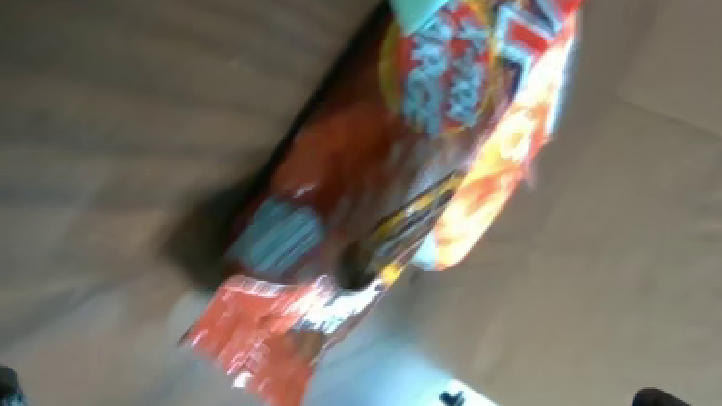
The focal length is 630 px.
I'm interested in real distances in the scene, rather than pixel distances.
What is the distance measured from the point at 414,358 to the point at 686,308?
0.425 metres

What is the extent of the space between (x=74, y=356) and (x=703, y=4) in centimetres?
76.0

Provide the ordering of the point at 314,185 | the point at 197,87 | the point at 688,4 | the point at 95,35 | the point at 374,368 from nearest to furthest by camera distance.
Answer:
the point at 95,35 → the point at 197,87 → the point at 314,185 → the point at 374,368 → the point at 688,4

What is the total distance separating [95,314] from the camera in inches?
4.02

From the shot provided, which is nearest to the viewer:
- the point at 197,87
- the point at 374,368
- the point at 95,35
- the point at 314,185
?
the point at 95,35

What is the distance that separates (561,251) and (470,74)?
0.662 m

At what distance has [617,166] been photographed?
728mm

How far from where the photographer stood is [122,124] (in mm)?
86

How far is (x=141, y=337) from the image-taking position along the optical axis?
0.118 m

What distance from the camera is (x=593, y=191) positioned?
2.423ft

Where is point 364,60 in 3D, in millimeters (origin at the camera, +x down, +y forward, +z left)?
(-30, 131, -1)

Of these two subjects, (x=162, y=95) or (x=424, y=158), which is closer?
(x=162, y=95)

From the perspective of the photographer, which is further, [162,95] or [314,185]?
[314,185]

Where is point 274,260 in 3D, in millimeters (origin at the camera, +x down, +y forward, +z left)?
(11, 113, 16)

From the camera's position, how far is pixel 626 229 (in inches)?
28.55

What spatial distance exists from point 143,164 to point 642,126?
28.25 inches

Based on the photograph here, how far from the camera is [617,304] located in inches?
28.74

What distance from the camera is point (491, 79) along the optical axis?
0.133 meters

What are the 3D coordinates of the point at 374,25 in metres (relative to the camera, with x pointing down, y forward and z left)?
(-0.038, 0.134, -0.003)

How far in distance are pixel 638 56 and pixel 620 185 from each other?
14.5cm

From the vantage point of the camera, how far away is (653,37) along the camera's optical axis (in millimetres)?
712

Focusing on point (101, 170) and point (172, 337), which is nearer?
point (101, 170)

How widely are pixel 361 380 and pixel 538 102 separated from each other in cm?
18.9
